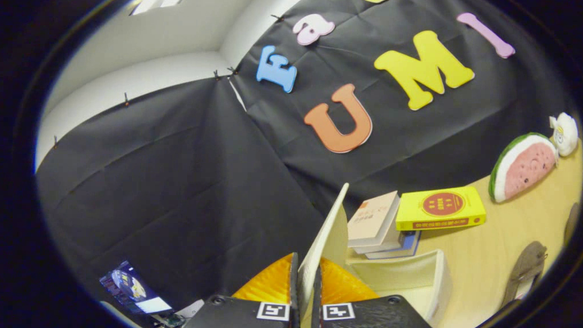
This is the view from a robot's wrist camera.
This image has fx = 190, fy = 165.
By my estimate, the yellow book located at 441,208 is 36.5 centimeters from the camera.
Looking at the surface at 222,281 and the surface at 264,119, what sits nearer the lens is the surface at 222,281.
The picture puts the black cloth wall located at 180,190 at a depth of 79.2 centimeters.
Straight-line distance, the black cloth wall located at 180,190 to the yellow book located at 441,208: 105.5 centimeters.
From the surface at 217,184 to the surface at 162,114 it is 60.3 centimeters.
The distance between the camera and the surface at 162,114 comes out to 85.5 centimeters.
